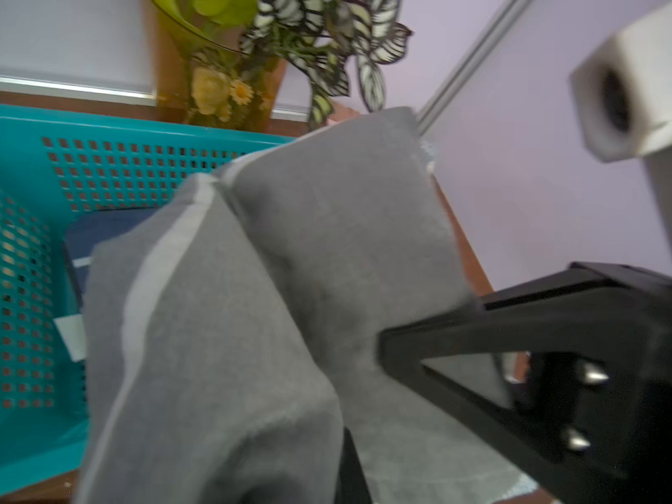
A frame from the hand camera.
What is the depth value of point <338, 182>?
12.4 centimetres
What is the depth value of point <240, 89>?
33.3 centimetres
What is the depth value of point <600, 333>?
7.8 centimetres
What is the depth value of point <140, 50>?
38.7 centimetres
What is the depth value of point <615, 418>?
7.8 centimetres
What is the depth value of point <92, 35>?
35.6 centimetres
